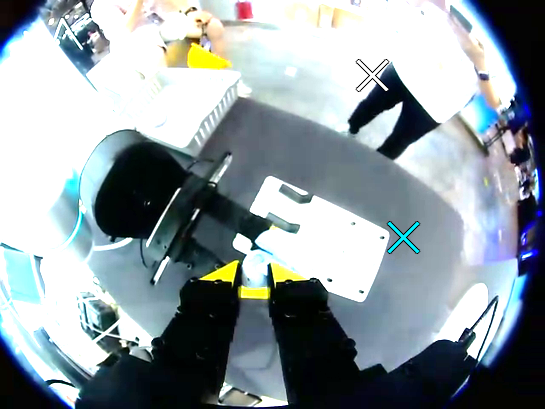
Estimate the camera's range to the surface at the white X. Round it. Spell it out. one hundred forty-one centimetres
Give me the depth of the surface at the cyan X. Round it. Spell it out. thirty-one centimetres
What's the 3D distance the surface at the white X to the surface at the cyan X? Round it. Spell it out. two hundred eight centimetres
